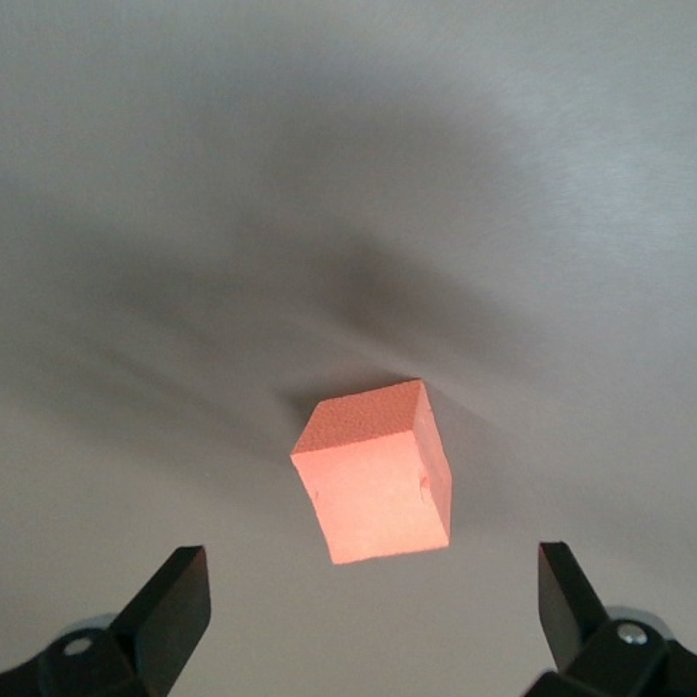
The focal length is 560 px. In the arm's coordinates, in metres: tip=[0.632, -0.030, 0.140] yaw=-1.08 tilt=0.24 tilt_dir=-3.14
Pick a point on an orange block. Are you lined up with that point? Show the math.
Orange block: pixel (368, 456)
Where the gripper would land: (408, 420)
Gap right in the image ≈ -0.018 m
Gap up in the image ≈ -0.014 m
Image right, in the arm's axes = (cos(yaw), sin(yaw)) = (cos(-1.08), sin(-1.08)) = (0.471, -0.882)
Image up, in the arm's axes = (-sin(yaw), cos(yaw)) = (0.882, 0.471)
Move = gap right · image right + gap up · image up = -0.018 · (0.471, -0.882) + (-0.014) · (0.882, 0.471) = (-0.021, 0.009) m
New position = tip + move = (0.632, -0.030) + (-0.021, 0.009) = (0.611, -0.021) m
Length of the move = √((-0.021)² + 0.009²) = 0.023 m
Lined up (within 0.02 m)? 0.023 ≥ 0.02, so no
